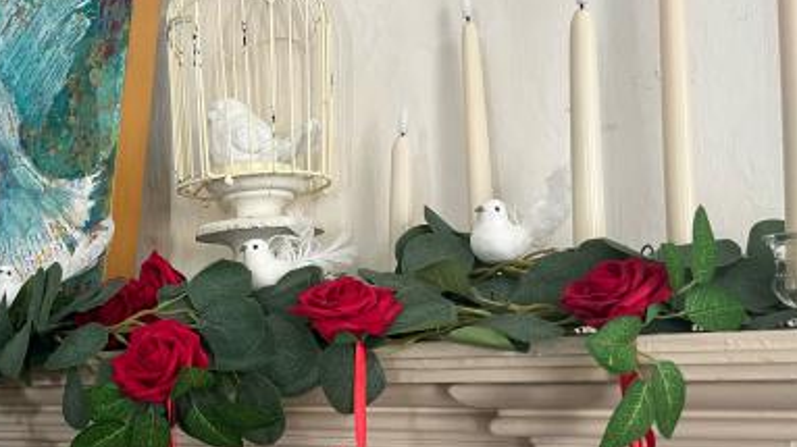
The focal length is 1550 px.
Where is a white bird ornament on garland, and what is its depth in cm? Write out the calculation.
Pixel: (292, 256)
Edges: (242, 260), (352, 250)
Apparent span = √((352 − 242)² + (260 − 250)²) = 110 px
Actual span ≈ 8.1 cm
Distance = focal length × actual span / apparent span = 1550 × 8.1 / 110 = 114.1 cm
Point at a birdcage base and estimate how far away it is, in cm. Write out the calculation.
Pixel: (248, 229)
Edges: (196, 235), (319, 229)
Apparent span = √((319 − 196)² + (235 − 229)²) = 123 px
Actual span ≈ 9.2 cm
Distance = focal length × actual span / apparent span = 1550 × 9.2 / 123 = 115.9 cm
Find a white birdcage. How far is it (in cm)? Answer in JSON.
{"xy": [250, 80], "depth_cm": 127.5}
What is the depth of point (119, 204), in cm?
127.0
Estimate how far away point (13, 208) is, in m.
1.322
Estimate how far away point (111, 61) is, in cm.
128.2
